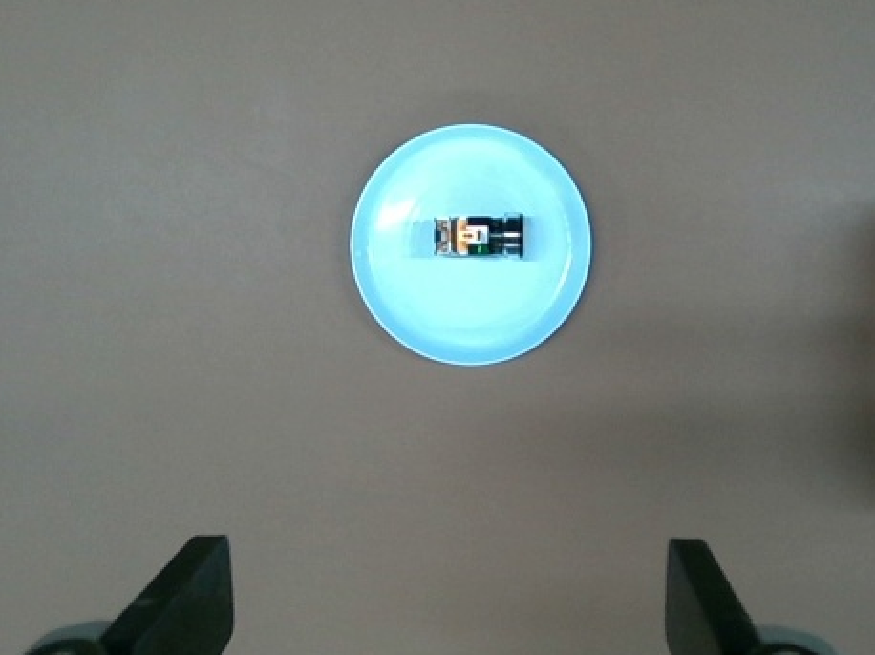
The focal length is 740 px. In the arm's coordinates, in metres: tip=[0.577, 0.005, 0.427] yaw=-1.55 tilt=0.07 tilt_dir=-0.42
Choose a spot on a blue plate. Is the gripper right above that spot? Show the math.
Blue plate: at (457, 310)
Spot straight below the gripper: (467, 366)
Error right in the image: about -0.008 m
Error up in the image: about 0.043 m
Image right, in the arm's axes = (cos(yaw), sin(yaw)) = (cos(-1.55), sin(-1.55)) = (0.021, -1.000)
Image up, in the arm's axes = (-sin(yaw), cos(yaw)) = (1.000, 0.021)
Move = error right * image right + error up * image up = -0.008 * (0.021, -1.000) + 0.043 * (1.000, 0.021) = (0.043, 0.009) m
Goal = tip + move = (0.577, 0.005) + (0.043, 0.009) = (0.620, 0.014) m
Distance to move = sqrt(0.043^2 + 0.009^2) = 0.044 m
Lined up (within 0.02 m)? 0.044 >= 0.02, so no
